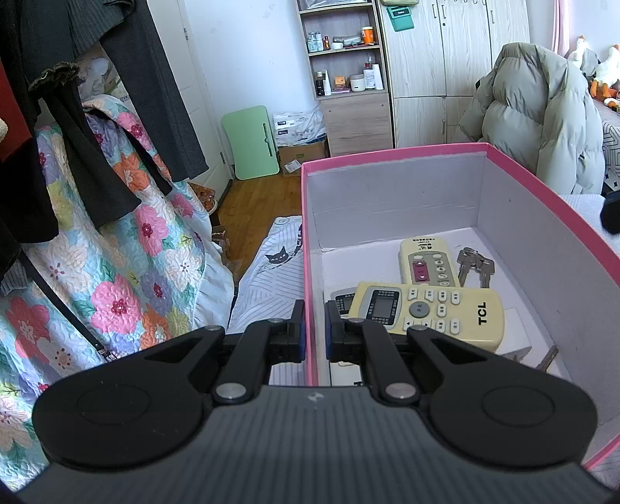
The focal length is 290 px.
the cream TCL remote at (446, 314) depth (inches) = 7.6
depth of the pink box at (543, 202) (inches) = 7.4
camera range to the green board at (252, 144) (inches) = 86.4
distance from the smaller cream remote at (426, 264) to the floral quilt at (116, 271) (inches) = 26.5
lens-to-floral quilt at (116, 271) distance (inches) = 23.0
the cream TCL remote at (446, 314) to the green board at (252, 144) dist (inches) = 88.3
